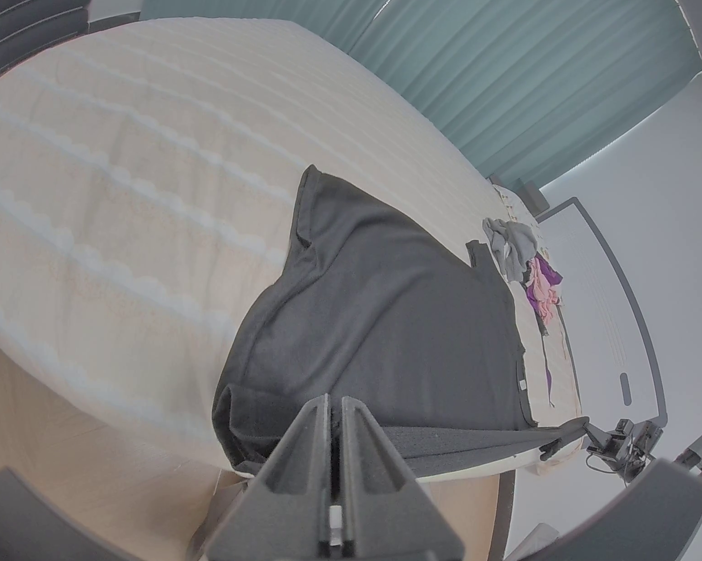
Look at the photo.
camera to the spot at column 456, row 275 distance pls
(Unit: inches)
15.9

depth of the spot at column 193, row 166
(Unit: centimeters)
19.0

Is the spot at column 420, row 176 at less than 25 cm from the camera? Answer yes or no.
no

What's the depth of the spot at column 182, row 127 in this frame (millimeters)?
196

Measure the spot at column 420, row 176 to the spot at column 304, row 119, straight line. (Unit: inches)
12.3

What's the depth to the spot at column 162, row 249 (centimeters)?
14.6

